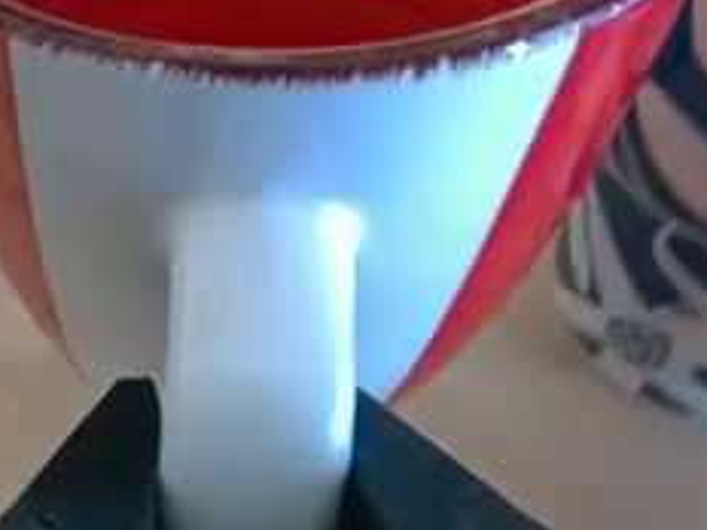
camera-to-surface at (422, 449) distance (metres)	0.088
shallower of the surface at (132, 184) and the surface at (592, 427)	surface at (132, 184)
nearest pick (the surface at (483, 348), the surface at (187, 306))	surface at (187, 306)
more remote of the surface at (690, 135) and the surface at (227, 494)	surface at (690, 135)
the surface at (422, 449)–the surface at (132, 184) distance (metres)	0.035
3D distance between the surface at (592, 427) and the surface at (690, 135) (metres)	0.082
